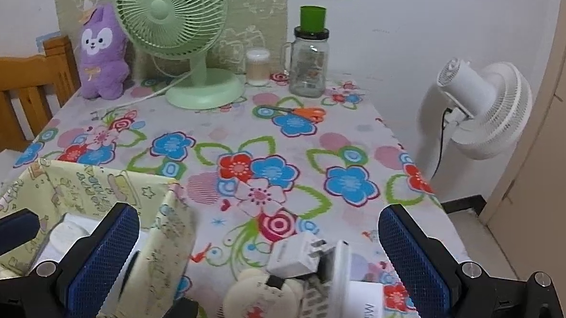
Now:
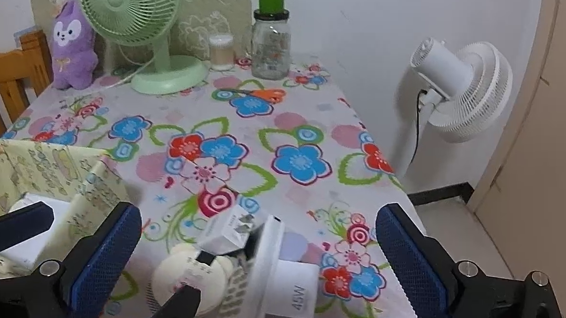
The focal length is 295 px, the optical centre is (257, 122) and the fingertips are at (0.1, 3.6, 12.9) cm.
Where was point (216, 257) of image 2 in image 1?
[285, 280]
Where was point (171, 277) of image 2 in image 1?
[243, 303]
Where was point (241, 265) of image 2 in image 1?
[315, 288]
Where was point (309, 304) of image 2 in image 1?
out of view
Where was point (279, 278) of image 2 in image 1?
[351, 298]
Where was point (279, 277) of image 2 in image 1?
[351, 297]
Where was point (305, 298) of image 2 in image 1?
[375, 314]
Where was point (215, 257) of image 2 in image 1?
[284, 280]
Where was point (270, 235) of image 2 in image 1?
[341, 259]
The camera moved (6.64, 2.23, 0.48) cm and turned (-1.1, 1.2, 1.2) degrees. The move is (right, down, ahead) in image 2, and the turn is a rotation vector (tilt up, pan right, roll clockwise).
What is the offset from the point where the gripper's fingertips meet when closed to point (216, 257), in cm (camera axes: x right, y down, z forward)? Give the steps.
Same point in image 1: (285, 280)
Lens distortion: too large to triangulate
Depth by eye ≈ 26.7 cm
Right of the camera ≈ -4.1 cm
Down from the camera ≈ 13.2 cm
Offset = (right, down, depth) − fingertips = (-4.1, 13.2, 26.7) − (0.1, 3.6, 12.9) = (-4.2, 9.6, 13.8) cm
Would the fingertips close on that exact spot? no
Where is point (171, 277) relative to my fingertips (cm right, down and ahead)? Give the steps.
Same point in image 1: (243, 303)
Lens distortion: too large to triangulate
Depth by eye ≈ 24.5 cm
Right of the camera ≈ -8.2 cm
Down from the camera ≈ 14.7 cm
Offset = (right, down, depth) − fingertips = (-8.2, 14.7, 24.5) − (0.1, 3.6, 12.9) = (-8.3, 11.1, 11.6) cm
Would the fingertips close on that exact spot? no
